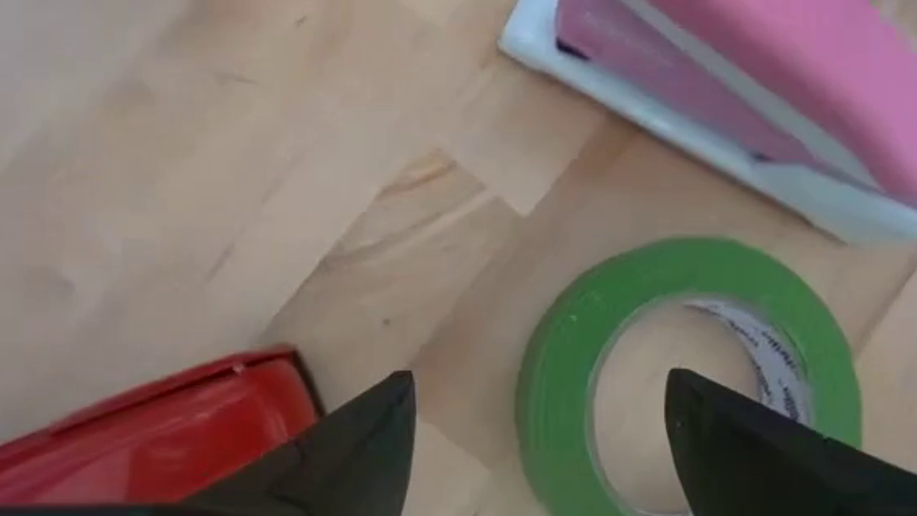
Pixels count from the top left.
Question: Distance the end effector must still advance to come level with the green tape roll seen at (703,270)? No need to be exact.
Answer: 8 cm ahead.

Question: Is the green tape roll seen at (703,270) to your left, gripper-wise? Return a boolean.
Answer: false

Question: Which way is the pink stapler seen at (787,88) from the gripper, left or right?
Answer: The pink stapler seen at (787,88)? right.

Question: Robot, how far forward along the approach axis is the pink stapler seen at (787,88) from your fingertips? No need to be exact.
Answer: Around 7 cm forward.

